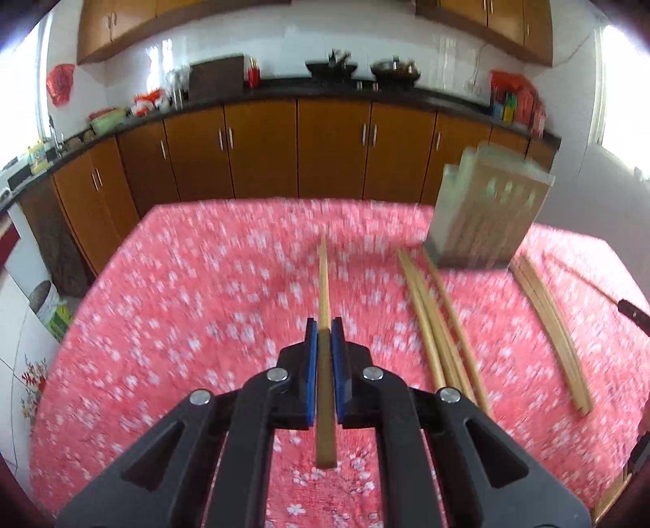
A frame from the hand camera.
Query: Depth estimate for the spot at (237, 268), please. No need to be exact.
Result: The spot at (237, 268) sits about 26 cm away.
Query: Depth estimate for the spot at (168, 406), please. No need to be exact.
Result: The spot at (168, 406) sits about 14 cm away.
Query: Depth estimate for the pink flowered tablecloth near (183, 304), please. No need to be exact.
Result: The pink flowered tablecloth near (183, 304) sits about 22 cm away.
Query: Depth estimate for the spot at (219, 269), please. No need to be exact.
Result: The spot at (219, 269) sits about 26 cm away.
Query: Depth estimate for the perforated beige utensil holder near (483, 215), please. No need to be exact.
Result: The perforated beige utensil holder near (483, 215) sits about 22 cm away.
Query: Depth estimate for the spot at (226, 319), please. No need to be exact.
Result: The spot at (226, 319) sits about 21 cm away.
